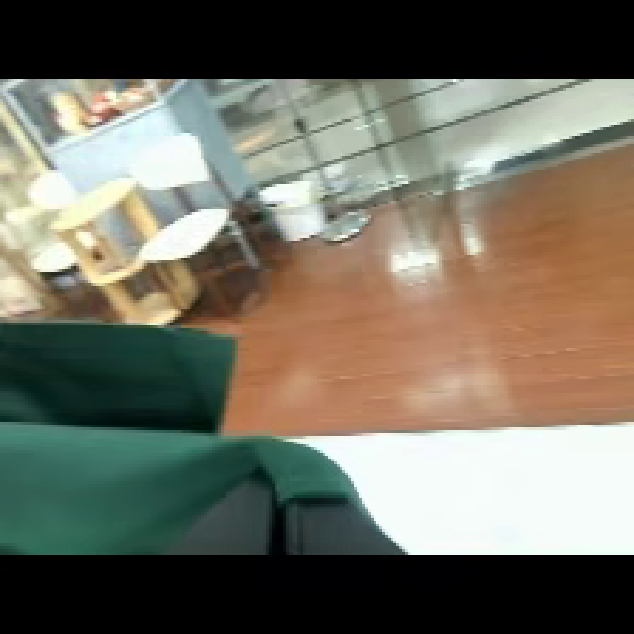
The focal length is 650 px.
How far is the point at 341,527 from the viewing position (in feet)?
0.475

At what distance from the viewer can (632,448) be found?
700 mm

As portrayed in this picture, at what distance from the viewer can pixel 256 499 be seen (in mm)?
162

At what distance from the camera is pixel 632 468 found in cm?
68.3

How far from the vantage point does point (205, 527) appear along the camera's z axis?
14.2 cm
